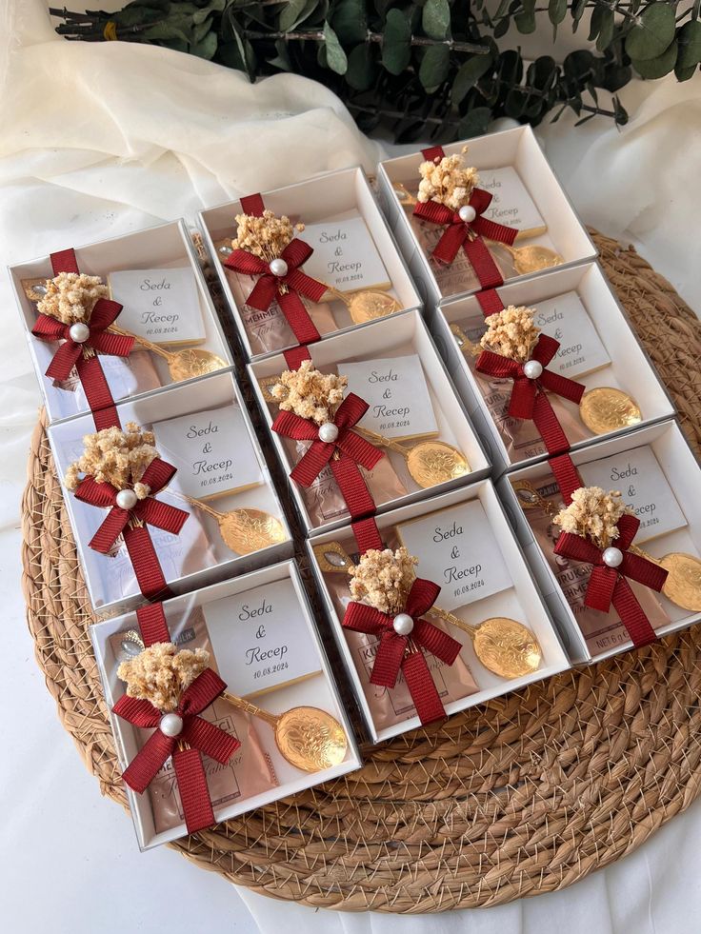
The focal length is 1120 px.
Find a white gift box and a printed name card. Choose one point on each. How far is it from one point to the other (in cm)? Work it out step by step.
White gift box: pixel (225, 664), depth ≈ 48.8 cm
Printed name card: pixel (261, 639), depth ≈ 49.2 cm
Difference across the image ≈ 1.8 cm
Depth difference = 49.2 − 48.8 = 0.4 cm
Total distance = √(difference across the image² + depth difference²) = √(1.8² + 0.4²) = 1.8 cm
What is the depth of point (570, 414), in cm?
53.7
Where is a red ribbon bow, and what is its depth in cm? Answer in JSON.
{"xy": [173, 748], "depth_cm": 45.8}
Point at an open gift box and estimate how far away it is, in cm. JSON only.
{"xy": [250, 672], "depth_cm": 48.7}
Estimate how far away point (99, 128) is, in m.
0.58
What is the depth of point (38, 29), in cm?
55.9
